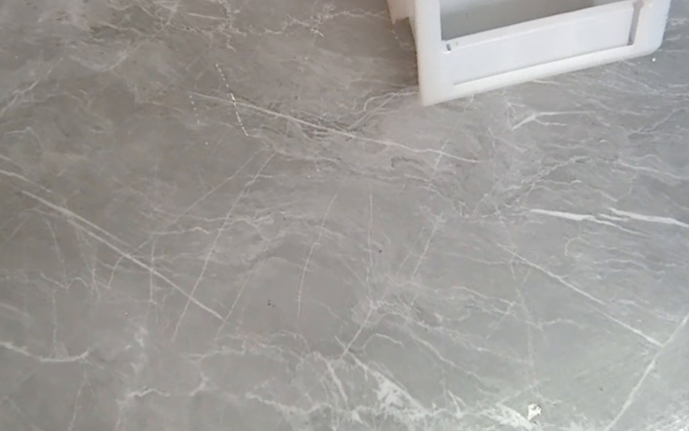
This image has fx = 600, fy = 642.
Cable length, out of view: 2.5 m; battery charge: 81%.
<question>What's the camera's distance to the surface at (24, 87), in mm? Leave out the unit.</question>
<answer>312</answer>
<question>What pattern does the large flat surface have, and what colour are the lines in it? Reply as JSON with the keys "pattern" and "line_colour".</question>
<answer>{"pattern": "marble", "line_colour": "white"}</answer>
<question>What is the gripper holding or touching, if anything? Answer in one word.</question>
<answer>Nothing</answer>
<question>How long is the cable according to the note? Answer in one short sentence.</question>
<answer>The cable is 2.5 m long.</answer>
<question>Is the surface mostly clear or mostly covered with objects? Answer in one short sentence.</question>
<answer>The surface is mostly clear.</answer>
<question>Estimate the distance that separates the surface at (407, 298) and the surface at (349, 150). Use mm. Leave out the unit.</question>
<answer>76</answer>
<question>How far away from the viewer does the counter at (168, 197) sit, in mm? Leave out the unit.</question>
<answer>306</answer>
<question>What's the distance between the surface at (537, 384) and the counter at (168, 197), in mm? Leave out the unit.</question>
<answer>203</answer>
